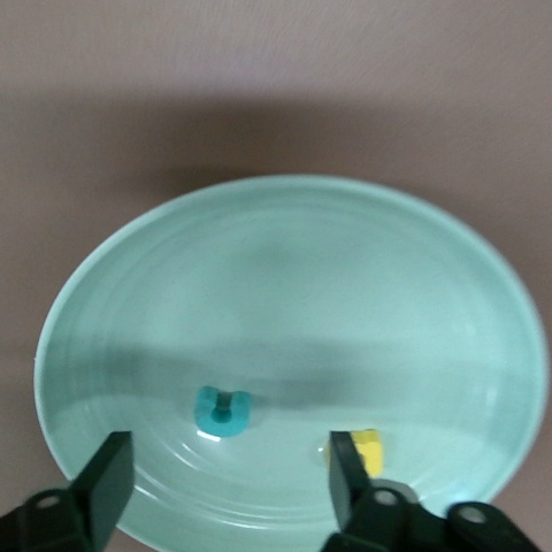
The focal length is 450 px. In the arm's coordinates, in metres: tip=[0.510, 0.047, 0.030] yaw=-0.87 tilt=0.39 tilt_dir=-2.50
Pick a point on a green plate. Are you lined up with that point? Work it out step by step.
Green plate: pixel (291, 276)
Spot straight below the gripper: (236, 387)
Offset right in the picture ≈ 0.022 m
Offset up in the picture ≈ 0.053 m
Picture right, in the arm's axes = (cos(yaw), sin(yaw)) = (cos(-0.87), sin(-0.87)) = (0.645, -0.764)
Picture up, in the arm's axes = (-sin(yaw), cos(yaw)) = (0.764, 0.645)
Move = offset right · picture right + offset up · picture up = 0.022 · (0.645, -0.764) + 0.053 · (0.764, 0.645) = (0.055, 0.017) m
Goal = tip + move = (0.510, 0.047) + (0.055, 0.017) = (0.565, 0.064) m
Length of the move = √(0.055² + 0.017²) = 0.058 m
Lined up (within 0.02 m)? 0.058 ≥ 0.02, so no
